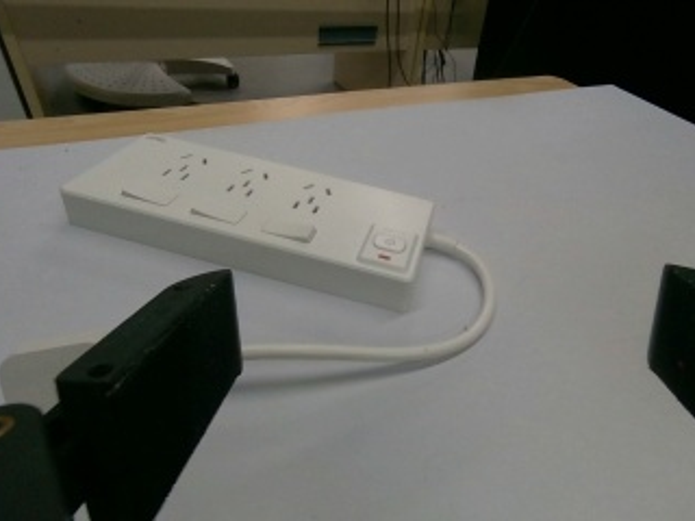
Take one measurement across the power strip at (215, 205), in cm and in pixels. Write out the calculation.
Physical size ≈ 21.0 cm
Endpoints: (85, 173), (418, 256)
Apparent size = √((418 − 85)² + (256 − 173)²) = 343 px
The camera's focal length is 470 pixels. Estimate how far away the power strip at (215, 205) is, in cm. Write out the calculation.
Depth = focal length × physical size ÷ apparent size = 470 × 21.0 ÷ 343 = 28.8 cm
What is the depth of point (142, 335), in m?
0.072
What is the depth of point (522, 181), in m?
0.416
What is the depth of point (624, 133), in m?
0.549
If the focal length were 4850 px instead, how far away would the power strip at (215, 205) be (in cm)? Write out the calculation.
Depth = focal length × physical size ÷ apparent size = 4850 × 21.0 ÷ 343 = 296.9 cm
